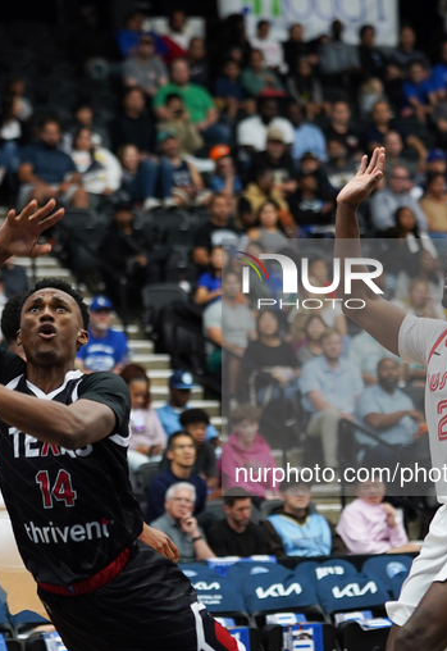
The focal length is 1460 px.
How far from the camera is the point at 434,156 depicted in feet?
53.7

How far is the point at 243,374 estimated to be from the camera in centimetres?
1223

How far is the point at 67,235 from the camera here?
46.5 feet

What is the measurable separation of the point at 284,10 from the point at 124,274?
290 inches

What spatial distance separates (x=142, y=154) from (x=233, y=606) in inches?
287

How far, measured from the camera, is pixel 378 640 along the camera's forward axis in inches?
348

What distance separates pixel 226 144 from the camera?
53.2ft

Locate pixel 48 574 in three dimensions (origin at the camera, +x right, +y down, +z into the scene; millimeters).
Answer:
(-572, 813, 4734)

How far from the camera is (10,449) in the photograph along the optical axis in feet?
15.6

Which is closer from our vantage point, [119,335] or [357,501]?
[357,501]

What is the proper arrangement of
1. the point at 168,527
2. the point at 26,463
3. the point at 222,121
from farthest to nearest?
the point at 222,121, the point at 168,527, the point at 26,463

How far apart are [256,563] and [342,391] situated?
115 inches

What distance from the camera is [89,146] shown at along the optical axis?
1475 centimetres

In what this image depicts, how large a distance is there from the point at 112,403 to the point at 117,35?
13.8 meters

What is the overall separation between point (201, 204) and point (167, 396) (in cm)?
253

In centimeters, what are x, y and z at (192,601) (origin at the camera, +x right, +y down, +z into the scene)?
(-10, 93, 486)

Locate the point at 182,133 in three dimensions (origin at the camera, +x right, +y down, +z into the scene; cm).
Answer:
(-44, -207, 1586)

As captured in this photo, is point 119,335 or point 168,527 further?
point 119,335

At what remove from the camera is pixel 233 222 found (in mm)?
13955

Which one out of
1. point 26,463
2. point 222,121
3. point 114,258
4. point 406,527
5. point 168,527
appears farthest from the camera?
point 222,121

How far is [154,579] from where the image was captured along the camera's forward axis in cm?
480

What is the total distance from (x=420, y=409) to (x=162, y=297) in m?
2.74

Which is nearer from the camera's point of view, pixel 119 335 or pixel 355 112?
pixel 119 335
